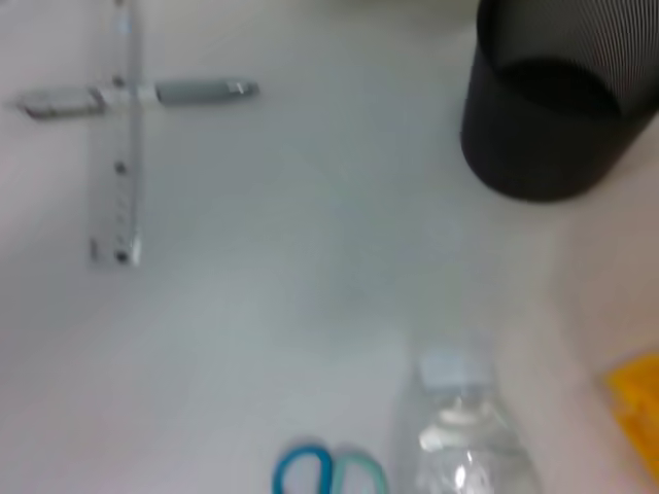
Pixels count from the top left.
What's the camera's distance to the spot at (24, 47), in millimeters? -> 375
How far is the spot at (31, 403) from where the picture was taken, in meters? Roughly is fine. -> 0.32
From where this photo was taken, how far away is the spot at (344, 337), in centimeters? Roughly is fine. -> 31
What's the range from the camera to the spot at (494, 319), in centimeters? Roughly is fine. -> 30
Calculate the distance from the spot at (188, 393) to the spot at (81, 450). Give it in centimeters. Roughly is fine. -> 6
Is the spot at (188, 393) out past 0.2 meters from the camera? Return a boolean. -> true
